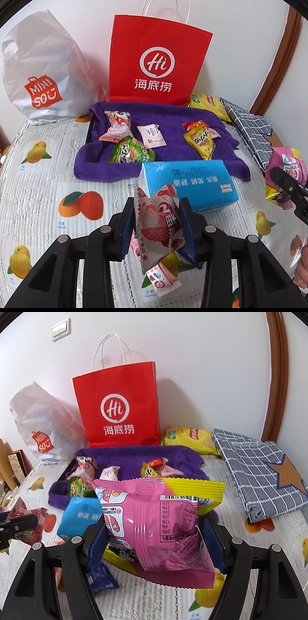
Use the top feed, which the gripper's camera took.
In this image, the depth of pixel (126,239) is roughly 7.3 cm.
Of the two, the blue tissue pack at pixel (193,184) and the red paper bag at pixel (157,61), the one nearest the camera is the blue tissue pack.
Measured from the camera, the purple towel at pixel (176,118) is 41.3 cm away.
In terms of distance to the camera, between pixel (182,238) and pixel (158,55) the larger belongs to pixel (158,55).
Pixel (131,112) lies at roughly 38.1 cm from the camera.
Measured point to point, the purple towel at pixel (176,118) and pixel (222,238) are 38.3 cm apart.
The range from the camera to pixel (252,201) is 27.4 cm.
